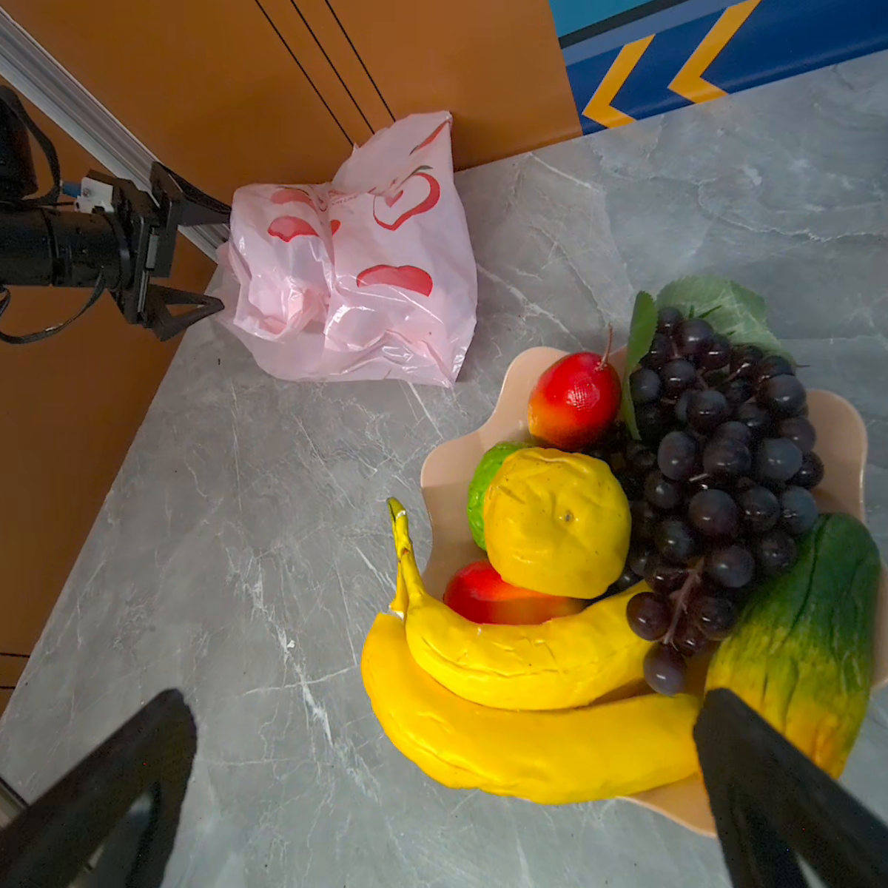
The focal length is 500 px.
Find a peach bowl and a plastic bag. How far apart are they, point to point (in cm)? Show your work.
Peach bowl: pixel (682, 800), depth ≈ 20.7 cm
Plastic bag: pixel (351, 291), depth ≈ 39.0 cm
Offset across the image ≈ 30.1 cm
Depth offset = 39.0 − 20.7 = 18.3 cm
Distance = √(offset across the image² + depth offset²) = √(30.1² + 18.3²) = 35.2 cm
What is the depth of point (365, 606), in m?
0.40
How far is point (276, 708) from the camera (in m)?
0.40
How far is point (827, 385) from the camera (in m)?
0.31
